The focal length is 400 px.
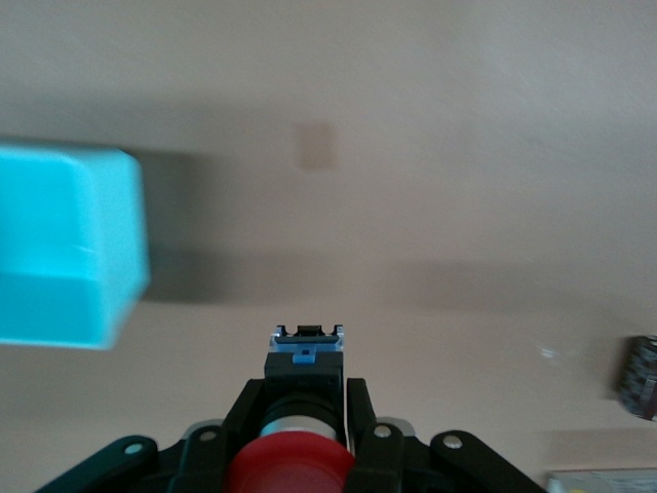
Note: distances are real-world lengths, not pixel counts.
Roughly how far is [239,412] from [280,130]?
17.8 cm

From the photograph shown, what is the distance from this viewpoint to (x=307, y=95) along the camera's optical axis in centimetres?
24.7

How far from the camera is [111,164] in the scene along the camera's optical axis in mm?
228

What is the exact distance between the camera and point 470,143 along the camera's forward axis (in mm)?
260

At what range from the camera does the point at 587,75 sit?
0.807ft

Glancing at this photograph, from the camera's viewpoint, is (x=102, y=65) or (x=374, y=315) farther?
(x=374, y=315)

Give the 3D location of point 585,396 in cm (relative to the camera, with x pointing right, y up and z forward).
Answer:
(21.9, -12.6, 33.9)

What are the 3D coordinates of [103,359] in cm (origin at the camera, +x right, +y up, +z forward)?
(-18.2, -8.7, 31.4)

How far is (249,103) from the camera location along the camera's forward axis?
0.247 metres

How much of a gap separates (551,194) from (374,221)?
0.124 meters

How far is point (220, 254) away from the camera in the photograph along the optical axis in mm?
284

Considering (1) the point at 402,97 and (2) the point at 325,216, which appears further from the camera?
(2) the point at 325,216

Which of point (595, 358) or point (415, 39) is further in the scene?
point (595, 358)

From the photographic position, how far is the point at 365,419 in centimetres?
12.7

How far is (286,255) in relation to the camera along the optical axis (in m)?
0.286

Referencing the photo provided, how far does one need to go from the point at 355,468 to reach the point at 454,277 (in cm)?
22.3
